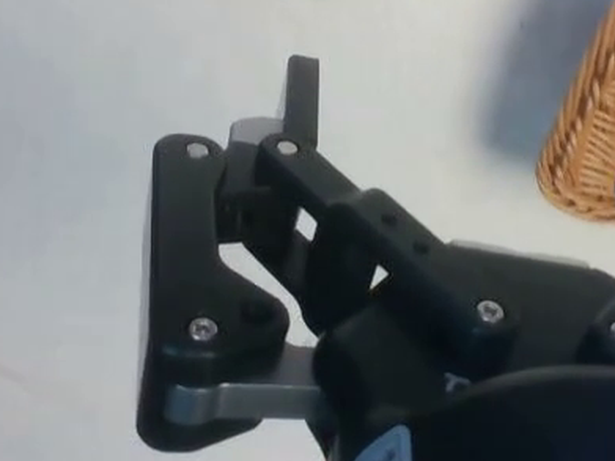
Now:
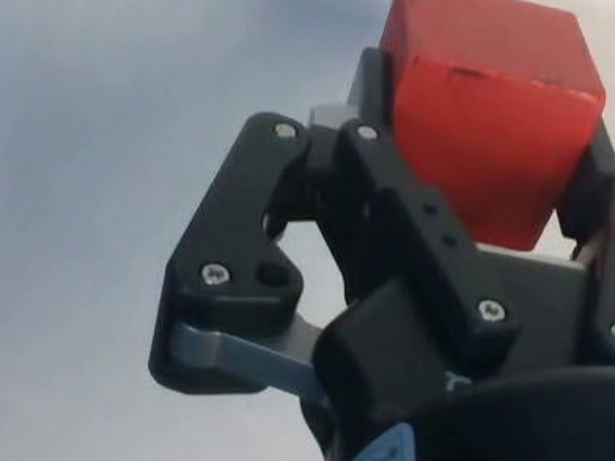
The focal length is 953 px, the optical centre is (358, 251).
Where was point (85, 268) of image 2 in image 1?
[22, 81]
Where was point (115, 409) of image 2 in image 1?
[69, 210]
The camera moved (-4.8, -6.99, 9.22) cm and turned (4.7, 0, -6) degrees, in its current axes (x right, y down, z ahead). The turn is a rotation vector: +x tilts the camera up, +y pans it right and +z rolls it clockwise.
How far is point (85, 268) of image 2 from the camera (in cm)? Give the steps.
In image 1: (22, 81)
Lens distortion: small
Without the rotation = (22, 81) rotated by (-4.7, 0, 6) degrees = (42, 127)
Disparity in y = 127 - 268 = -141 px
Pixels from centre = 127 - 251 = -124 px
Depth = (focal length × move down - pixels from centre × move ahead) / disparity = (953 × (-6.99) - (-124) × 9.22) / (-141) = (-6661.47 - (-1143.28)) / (-141) = -5518.19 / (-141) = 39.1 cm
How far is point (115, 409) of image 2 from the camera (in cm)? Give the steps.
In image 1: (69, 210)
Lens distortion: small
Without the rotation = (69, 210) rotated by (-4.7, 0, 6) degrees = (71, 258)
Disparity in y = 258 - 409 = -151 px
Pixels from centre = 258 - 251 = 7 px
Depth = (focal length × move down - pixels from centre × move ahead) / disparity = (953 × (-6.99) - 7 × 9.22) / (-151) = (-6661.47 - 64.54) / (-151) = -6726.01 / (-151) = 44.5 cm
